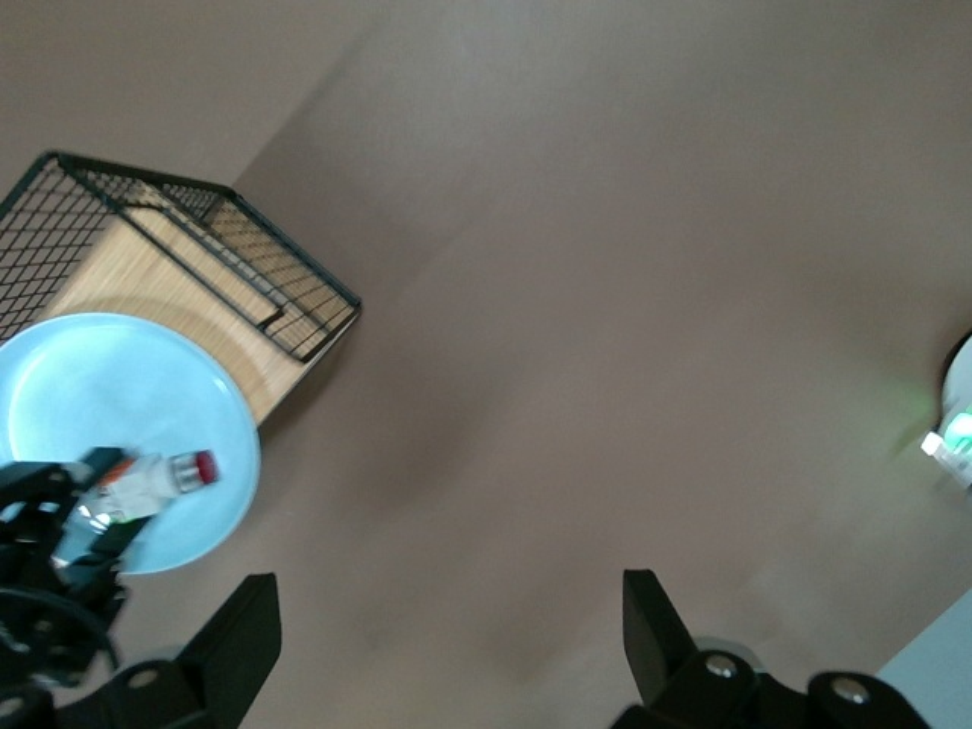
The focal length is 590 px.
Input: how far in front of the tool tip is the plate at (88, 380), along the approach
I need it in m. No need to be exact.
Output: 0.23 m forward.
Input: Which side of the fingers is the plate on, and how far over in m? No need to be exact.
Output: 0.26 m to the left.
